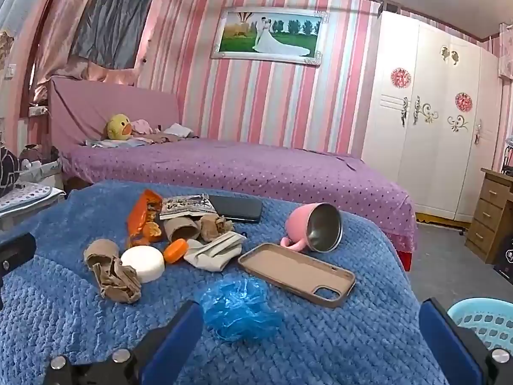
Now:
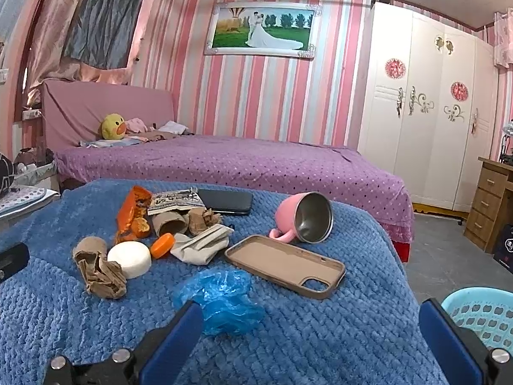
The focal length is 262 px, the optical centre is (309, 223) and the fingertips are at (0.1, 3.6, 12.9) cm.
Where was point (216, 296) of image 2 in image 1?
[237, 304]
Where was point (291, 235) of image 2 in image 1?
[302, 244]
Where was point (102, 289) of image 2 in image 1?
[117, 293]
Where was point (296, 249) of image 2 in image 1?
[307, 258]
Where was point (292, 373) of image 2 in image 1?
[308, 378]
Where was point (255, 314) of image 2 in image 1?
[274, 321]
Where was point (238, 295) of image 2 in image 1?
[259, 302]
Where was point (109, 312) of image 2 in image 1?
[124, 317]
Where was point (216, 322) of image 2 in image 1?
[236, 328]
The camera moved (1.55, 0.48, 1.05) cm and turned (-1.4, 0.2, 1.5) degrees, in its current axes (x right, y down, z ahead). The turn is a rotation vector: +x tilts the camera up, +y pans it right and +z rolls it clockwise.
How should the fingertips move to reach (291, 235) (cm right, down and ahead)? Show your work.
Match in image 1: (302, 244)
Lens distortion: small
Without the rotation = (302, 244) rotated by (1.4, -0.2, -1.5) degrees = (302, 238)
Parallax in x = 302 - 291 = 11 px
Pixels from centre = 302 - 309 = -7 px
Depth = (focal length × move right - pixels from centre × move ahead) / parallax = (262 × 1.55 - (-7) × 1.05) / 11 = (406.1 - (-7.35)) / 11 = 413.45 / 11 = 37.6 cm
Right of the camera = (x - centre x) × depth / focal length = (291 - 309) × 37.6 / 262 = -2.6 cm
Down from the camera = (y - centre y) × depth / focal length = (235 - 223) × 37.6 / 262 = 1.7 cm
From the fingertips = (right, down, depth) - fingertips = (-2.6, 1.7, 37.6) - (0.1, 3.6, 12.9) = (-2.7, -1.9, 24.7) cm
Would the fingertips close on that exact spot? no
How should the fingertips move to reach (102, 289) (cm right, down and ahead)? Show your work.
Match in image 1: (117, 293)
Lens distortion: too large to triangulate
Estimated depth ≈ 20.0 cm
Right of the camera ≈ -21.2 cm
Down from the camera ≈ 6.8 cm
From the fingertips = (right, down, depth) - fingertips = (-21.2, 6.8, 20.0) - (0.1, 3.6, 12.9) = (-21.3, 3.2, 7.1) cm
Would the fingertips close on that exact spot? no
